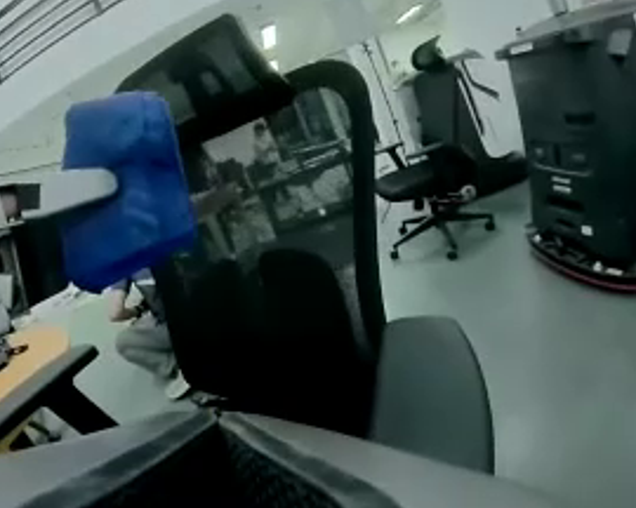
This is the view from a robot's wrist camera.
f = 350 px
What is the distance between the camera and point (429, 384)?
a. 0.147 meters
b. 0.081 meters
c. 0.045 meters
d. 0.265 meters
d
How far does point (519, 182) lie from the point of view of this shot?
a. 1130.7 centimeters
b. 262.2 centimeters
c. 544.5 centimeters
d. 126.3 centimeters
b
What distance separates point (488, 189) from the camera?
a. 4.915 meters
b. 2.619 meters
b
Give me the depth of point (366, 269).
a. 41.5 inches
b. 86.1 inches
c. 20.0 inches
c
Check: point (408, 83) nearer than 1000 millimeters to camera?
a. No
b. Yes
a
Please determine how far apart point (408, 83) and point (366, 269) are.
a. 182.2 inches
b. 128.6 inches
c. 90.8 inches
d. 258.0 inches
c
